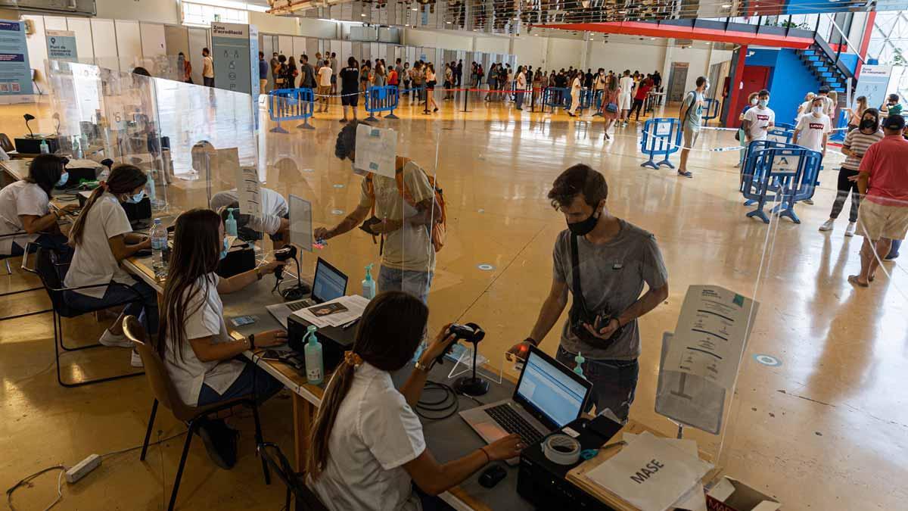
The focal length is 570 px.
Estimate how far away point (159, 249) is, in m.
3.705
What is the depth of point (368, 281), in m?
3.012
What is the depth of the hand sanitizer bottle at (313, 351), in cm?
238.3
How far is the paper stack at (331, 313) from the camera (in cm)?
265.8
